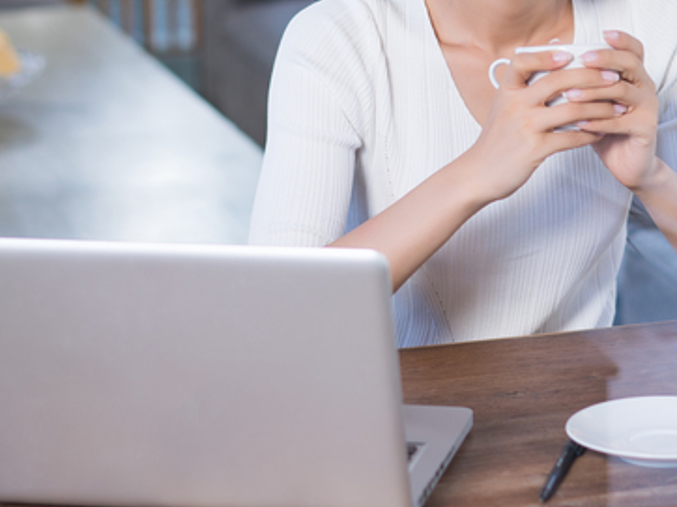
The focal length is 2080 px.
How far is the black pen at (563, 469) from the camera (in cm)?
117.6
